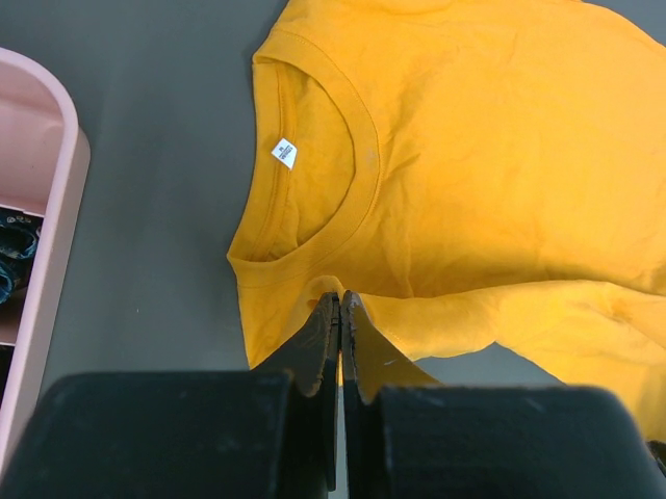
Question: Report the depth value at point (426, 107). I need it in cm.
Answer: I'd say 31.6cm.

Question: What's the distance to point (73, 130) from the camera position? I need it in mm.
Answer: It's about 164mm away.

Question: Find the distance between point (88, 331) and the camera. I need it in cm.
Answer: Depth: 25.7cm.

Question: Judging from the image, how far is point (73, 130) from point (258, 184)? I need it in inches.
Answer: They're about 5.0in apart.

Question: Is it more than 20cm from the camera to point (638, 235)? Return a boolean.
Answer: True

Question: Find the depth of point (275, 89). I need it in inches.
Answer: The camera is 10.9in from point (275, 89).

